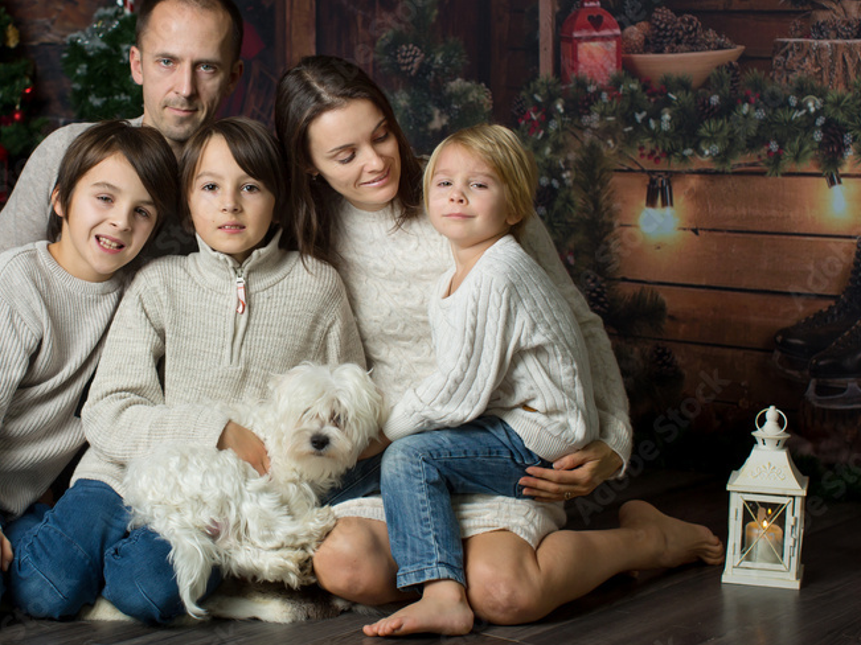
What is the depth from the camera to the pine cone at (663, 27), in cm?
339.1
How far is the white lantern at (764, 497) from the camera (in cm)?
219.5
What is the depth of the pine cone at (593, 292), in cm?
358.4
